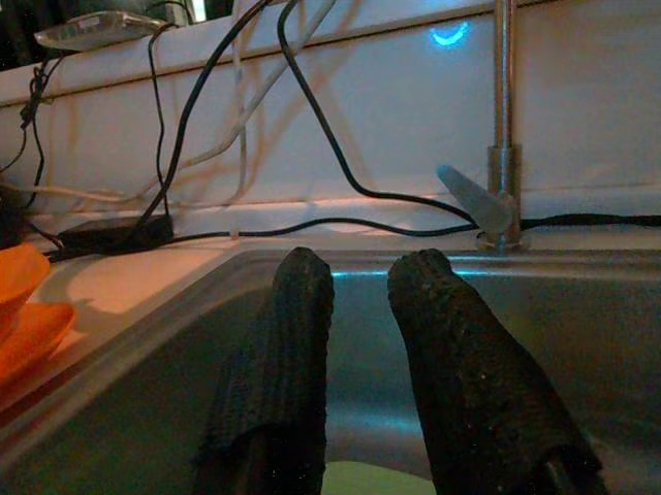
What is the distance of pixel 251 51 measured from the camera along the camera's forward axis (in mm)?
407

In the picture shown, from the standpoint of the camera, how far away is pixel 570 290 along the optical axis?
312mm

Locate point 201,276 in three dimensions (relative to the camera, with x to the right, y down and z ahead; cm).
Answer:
(-12.2, 3.2, 39.4)

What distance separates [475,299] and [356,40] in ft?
1.215

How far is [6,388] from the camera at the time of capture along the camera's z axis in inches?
9.59

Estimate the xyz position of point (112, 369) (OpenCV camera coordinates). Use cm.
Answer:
(-14.0, 8.1, 26.3)

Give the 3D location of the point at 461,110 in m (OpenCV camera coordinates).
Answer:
(0.123, -0.124, 0.382)

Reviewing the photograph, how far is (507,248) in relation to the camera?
35.2 cm

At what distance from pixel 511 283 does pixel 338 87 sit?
0.247m

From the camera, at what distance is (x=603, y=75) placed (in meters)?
0.339

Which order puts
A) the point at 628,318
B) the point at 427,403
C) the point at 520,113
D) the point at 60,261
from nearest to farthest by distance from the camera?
the point at 427,403, the point at 628,318, the point at 520,113, the point at 60,261

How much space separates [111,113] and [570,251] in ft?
1.751

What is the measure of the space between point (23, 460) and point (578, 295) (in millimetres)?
368

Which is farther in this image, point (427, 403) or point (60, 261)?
point (60, 261)

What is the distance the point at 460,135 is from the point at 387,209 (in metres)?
0.101

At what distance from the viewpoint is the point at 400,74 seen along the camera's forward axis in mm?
387

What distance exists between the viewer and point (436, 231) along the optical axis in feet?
1.310

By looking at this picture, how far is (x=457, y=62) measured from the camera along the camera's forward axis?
0.364 meters

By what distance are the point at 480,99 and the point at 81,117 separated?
1.613 ft

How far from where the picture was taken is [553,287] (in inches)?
12.43

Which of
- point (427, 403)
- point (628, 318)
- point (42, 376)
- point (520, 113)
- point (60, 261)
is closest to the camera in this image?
point (427, 403)

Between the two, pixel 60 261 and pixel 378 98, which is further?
pixel 60 261

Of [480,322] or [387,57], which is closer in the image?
[480,322]
